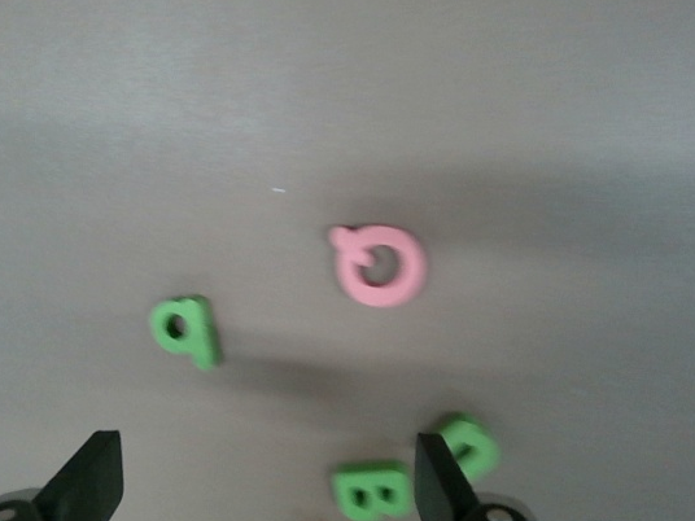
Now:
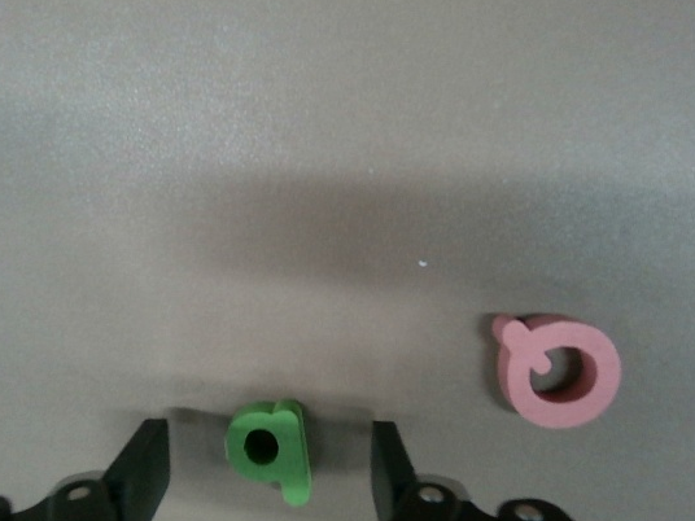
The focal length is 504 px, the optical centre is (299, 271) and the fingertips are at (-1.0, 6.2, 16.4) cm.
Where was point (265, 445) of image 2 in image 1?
[178, 325]
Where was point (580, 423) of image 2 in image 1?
[396, 302]
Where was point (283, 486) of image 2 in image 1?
[194, 355]
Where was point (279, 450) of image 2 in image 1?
[190, 329]
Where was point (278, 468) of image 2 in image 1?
[189, 342]
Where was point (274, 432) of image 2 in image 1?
[184, 316]
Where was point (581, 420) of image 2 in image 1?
[397, 300]
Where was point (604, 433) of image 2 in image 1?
[414, 308]
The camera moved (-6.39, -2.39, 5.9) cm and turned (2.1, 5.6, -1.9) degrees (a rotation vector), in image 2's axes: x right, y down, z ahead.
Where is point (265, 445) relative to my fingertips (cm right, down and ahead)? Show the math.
Match in image 1: (178, 325)
Lens distortion: small
With the camera's turn undone = (178, 325) rotated by (-2.1, -5.6, 1.9) degrees = (122, 341)
Parallax in x = 122 - 265 = -143 px
Pixels from centre = 122 - 299 = -177 px
Depth = (focal length × move right - pixels from centre × move ahead) / parallax = (504 × (-6.39) - (-177) × 5.9) / (-143) = (-3220.56 - (-1044.3)) / (-143) = -2176.26 / (-143) = 15.2 cm
Right of the camera = (x - centre x) × depth / focal length = (265 - 299) × 15.2 / 504 = -1.0 cm
Down from the camera = (y - centre y) × depth / focal length = (445 - 271) × 15.2 / 504 = 5.2 cm
From the fingertips = (right, down, depth) - fingertips = (-1.0, 5.2, 15.2) - (-1.0, 6.2, 16.4) = (0.0, -1.0, -1.2) cm
Is that point where the fingertips would close? maybe
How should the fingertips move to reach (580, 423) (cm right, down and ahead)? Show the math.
Match in image 1: (396, 302)
Lens distortion: small
With the camera's turn undone = (396, 302) rotated by (-2.1, -5.6, 1.9) degrees = (345, 322)
Parallax in x = 345 - 580 = -235 px
Pixels from centre = 345 - 299 = 46 px
Depth = (focal length × move right - pixels from centre × move ahead) / parallax = (504 × (-6.39) - 46 × 5.9) / (-235) = (-3220.56 - 271.4) / (-235) = -3491.96 / (-235) = 14.9 cm
Right of the camera = (x - centre x) × depth / focal length = (580 - 299) × 14.9 / 504 = 8.3 cm
Down from the camera = (y - centre y) × depth / focal length = (423 - 271) × 14.9 / 504 = 4.5 cm
From the fingertips = (right, down, depth) - fingertips = (8.3, 4.5, 14.9) - (-1.0, 6.2, 16.4) = (9.3, -1.7, -1.5) cm
Is that point where the fingertips would close? no
